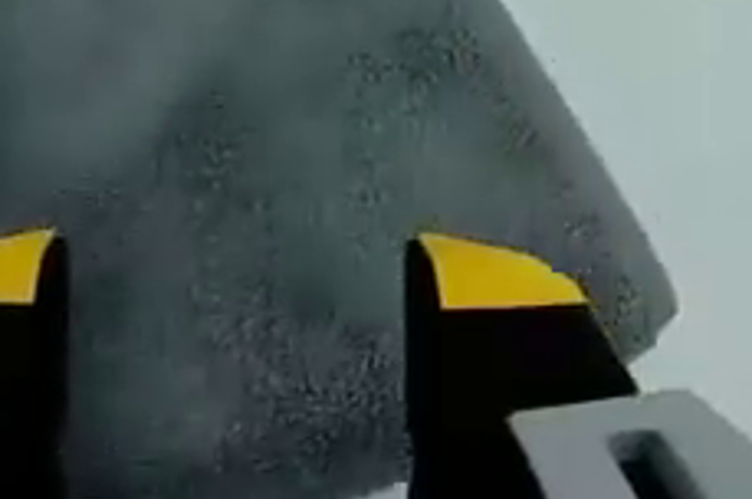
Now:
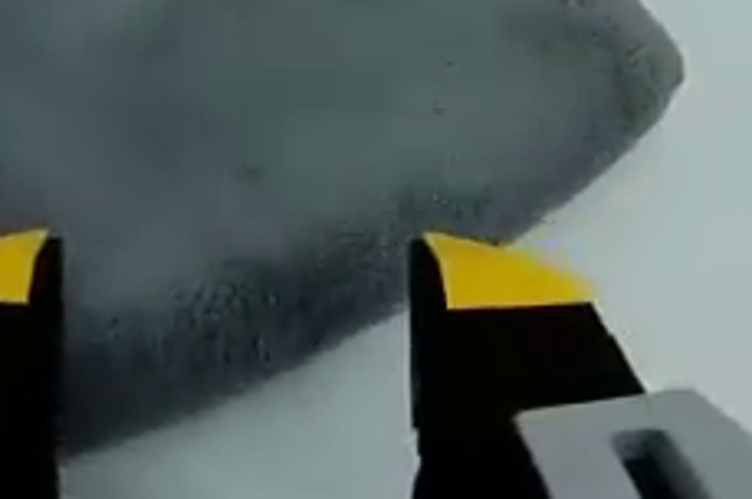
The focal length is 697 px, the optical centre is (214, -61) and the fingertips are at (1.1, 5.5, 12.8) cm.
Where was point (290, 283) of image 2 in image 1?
[287, 425]
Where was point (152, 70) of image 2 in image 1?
[142, 202]
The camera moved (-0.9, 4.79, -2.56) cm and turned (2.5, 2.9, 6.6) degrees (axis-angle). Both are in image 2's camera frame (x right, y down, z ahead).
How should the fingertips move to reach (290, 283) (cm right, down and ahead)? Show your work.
Same point in image 1: (287, 425)
Lens distortion: too large to triangulate
Depth by eye: about 15.1 cm
Right of the camera: about 1.8 cm
Down from the camera: about 8.2 cm
From the fingertips = (right, down, depth) - fingertips = (1.8, 8.2, 15.1) - (1.1, 5.5, 12.8) = (0.7, 2.7, 2.3) cm
Between the fingers? no
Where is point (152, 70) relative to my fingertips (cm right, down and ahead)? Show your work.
Same point in image 1: (142, 202)
Lens distortion: too large to triangulate
Depth by eye: about 19.1 cm
Right of the camera = (x - centre x) * depth / focal length = (152 - 214) * 19.1 / 697 = -1.7 cm
Down from the camera = (y - centre y) * depth / focal length = (70 - (-61)) * 19.1 / 697 = 3.6 cm
From the fingertips = (right, down, depth) - fingertips = (-1.7, 3.6, 19.1) - (1.1, 5.5, 12.8) = (-2.8, -1.9, 6.3) cm
Between the fingers? no
